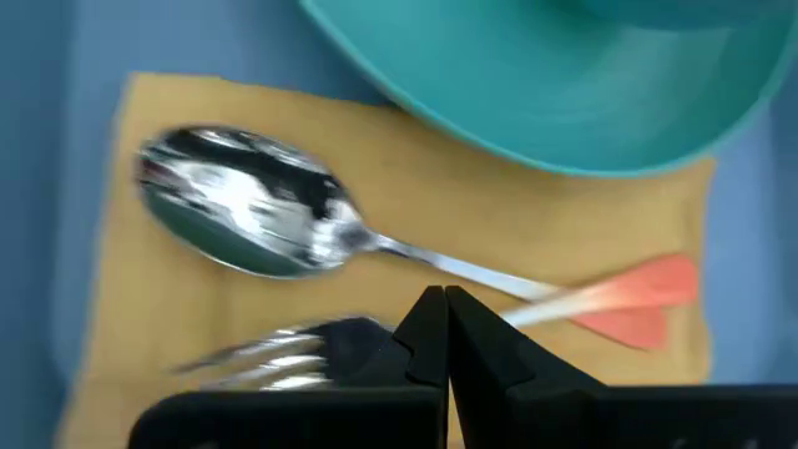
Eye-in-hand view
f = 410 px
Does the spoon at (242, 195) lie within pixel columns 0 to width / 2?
yes
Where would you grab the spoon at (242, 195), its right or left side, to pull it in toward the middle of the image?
right
